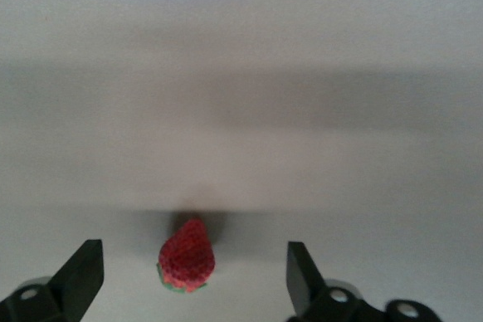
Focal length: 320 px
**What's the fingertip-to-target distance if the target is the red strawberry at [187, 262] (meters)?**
0.012 meters

